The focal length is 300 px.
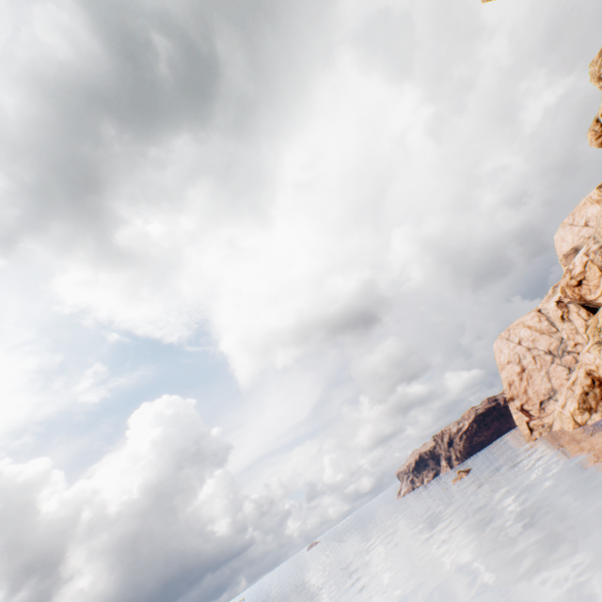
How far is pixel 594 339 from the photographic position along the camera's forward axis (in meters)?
55.7

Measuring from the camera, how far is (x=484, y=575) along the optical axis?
33.1 m

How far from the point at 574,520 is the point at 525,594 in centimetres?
1128

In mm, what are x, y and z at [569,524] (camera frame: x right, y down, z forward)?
(28034, 23321, 31422)

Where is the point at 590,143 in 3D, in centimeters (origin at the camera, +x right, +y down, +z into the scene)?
(3988, -2172, 4150)

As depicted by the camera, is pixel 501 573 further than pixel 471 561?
No

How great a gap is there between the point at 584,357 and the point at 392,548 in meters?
61.9

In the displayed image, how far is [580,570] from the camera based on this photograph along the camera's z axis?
24.1 meters

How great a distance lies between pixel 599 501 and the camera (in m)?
31.6

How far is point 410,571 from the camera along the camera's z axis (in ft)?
162

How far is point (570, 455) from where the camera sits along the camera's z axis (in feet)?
167

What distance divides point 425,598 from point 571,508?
2039 centimetres

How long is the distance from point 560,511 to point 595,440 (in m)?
23.1

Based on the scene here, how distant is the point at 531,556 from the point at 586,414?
47.7 m

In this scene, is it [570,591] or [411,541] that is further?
[411,541]

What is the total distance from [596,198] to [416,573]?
96543mm

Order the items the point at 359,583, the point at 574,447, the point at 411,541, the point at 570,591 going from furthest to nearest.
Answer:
the point at 411,541
the point at 359,583
the point at 574,447
the point at 570,591

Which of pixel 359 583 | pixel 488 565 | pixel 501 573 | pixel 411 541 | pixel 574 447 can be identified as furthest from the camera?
pixel 411 541

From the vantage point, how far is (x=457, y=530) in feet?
174

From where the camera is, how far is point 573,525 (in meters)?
30.8

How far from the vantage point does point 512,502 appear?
4831cm

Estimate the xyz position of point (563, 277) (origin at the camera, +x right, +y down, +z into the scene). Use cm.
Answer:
(6114, -536, 7000)

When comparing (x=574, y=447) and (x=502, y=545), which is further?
(x=574, y=447)
